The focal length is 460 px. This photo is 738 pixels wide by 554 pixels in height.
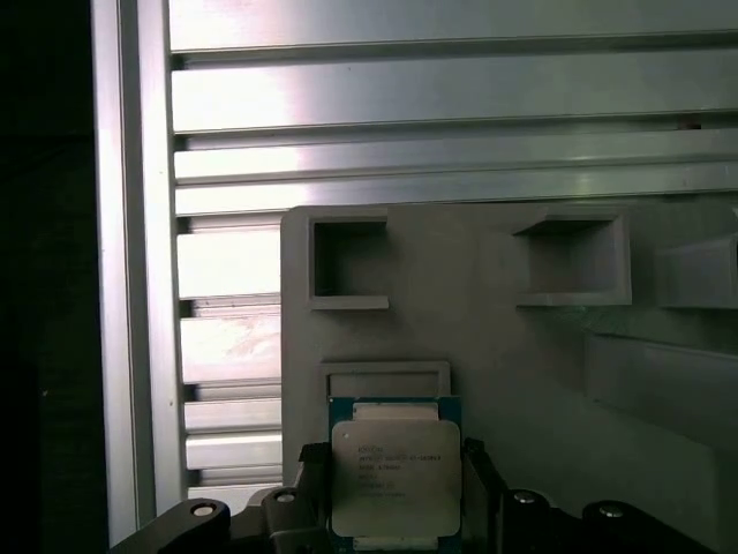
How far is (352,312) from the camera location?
0.212 m

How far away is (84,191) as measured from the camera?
104.4cm

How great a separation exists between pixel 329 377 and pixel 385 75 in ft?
0.479

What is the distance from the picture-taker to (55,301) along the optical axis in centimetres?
103.9

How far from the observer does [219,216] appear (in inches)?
8.70

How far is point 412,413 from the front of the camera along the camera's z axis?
0.155m

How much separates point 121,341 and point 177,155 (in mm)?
92

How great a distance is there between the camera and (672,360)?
156 mm

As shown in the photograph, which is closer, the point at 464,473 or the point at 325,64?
the point at 464,473

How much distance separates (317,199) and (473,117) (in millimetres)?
86

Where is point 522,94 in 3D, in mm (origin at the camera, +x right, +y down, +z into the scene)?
(76, -92, 223)

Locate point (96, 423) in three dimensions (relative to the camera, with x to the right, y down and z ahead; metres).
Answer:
(-0.614, 0.321, 1.029)

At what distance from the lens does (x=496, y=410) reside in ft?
0.692

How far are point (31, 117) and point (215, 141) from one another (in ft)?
3.673

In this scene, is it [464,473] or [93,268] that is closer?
[464,473]

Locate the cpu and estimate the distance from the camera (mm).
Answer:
[397, 472], 148 mm

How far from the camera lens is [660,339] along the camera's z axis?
0.214m

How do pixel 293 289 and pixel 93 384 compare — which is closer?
pixel 293 289
